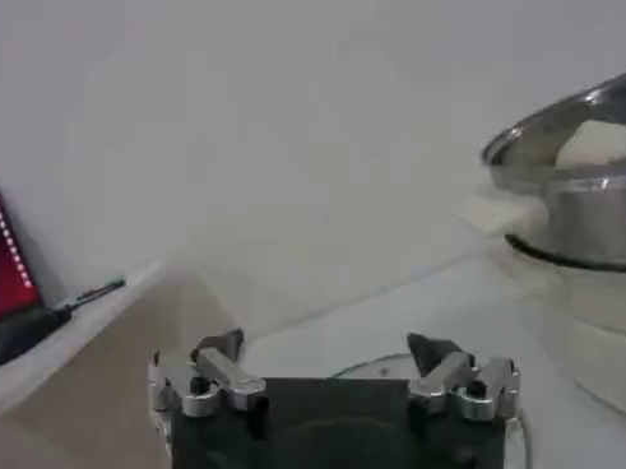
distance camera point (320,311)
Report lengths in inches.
The camera sees point (320,311) at a depth of 30 inches.
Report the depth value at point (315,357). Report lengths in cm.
In this image, the depth of point (315,357) is roughly 64 centimetres.
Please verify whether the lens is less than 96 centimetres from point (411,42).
yes
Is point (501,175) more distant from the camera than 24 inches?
no
